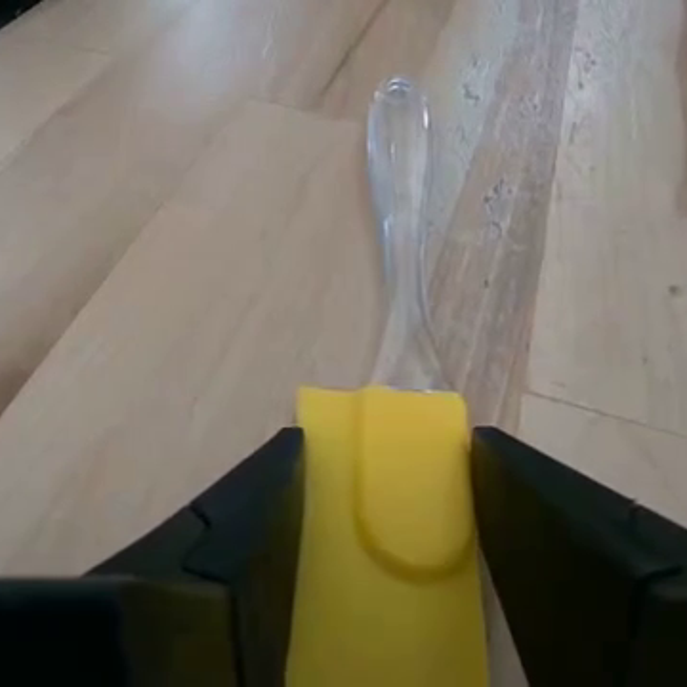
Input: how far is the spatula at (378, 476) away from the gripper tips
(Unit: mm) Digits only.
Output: 9
